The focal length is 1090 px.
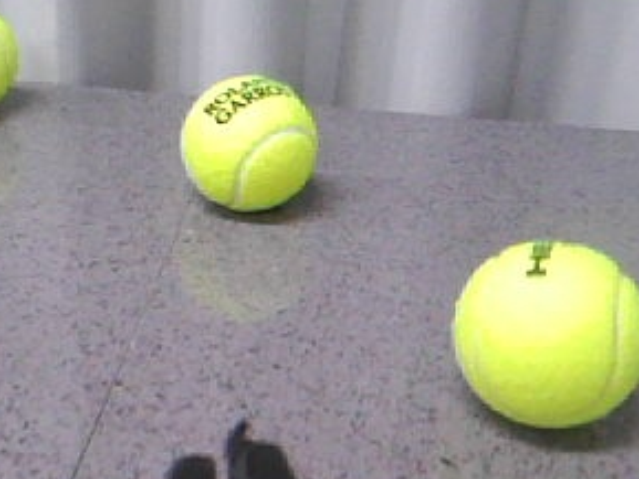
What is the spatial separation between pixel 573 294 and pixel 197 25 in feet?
1.322

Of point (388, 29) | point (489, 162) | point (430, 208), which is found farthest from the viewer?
point (388, 29)

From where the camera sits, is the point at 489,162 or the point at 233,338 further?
the point at 489,162

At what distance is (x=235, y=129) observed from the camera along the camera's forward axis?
51.2 centimetres

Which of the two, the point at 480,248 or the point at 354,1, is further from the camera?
the point at 354,1

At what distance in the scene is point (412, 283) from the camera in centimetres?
49.2

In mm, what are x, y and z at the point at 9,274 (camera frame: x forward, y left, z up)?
(469, 136, -16)

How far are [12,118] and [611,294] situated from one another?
1.295 feet

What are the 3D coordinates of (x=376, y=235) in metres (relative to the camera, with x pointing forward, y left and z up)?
(0.536, -0.028, 0.002)

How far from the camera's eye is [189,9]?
2.317ft

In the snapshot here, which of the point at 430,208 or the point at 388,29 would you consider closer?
the point at 430,208

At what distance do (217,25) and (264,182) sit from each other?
0.210m

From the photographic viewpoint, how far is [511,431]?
39.8 centimetres

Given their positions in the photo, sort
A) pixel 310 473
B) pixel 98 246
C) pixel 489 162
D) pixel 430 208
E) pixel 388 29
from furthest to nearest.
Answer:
pixel 388 29
pixel 489 162
pixel 430 208
pixel 98 246
pixel 310 473

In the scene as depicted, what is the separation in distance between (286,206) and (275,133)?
5.2 cm

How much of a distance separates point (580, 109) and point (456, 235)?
22.7 cm

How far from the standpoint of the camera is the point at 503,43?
71.0 centimetres

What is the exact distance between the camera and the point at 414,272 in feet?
1.652

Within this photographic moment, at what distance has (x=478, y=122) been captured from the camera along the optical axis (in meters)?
0.693

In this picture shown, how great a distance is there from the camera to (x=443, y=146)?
0.653m

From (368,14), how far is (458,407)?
1.198 feet

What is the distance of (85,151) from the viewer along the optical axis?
0.603 m

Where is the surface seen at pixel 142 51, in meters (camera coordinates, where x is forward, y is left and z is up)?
(0.734, 0.121, 0.128)
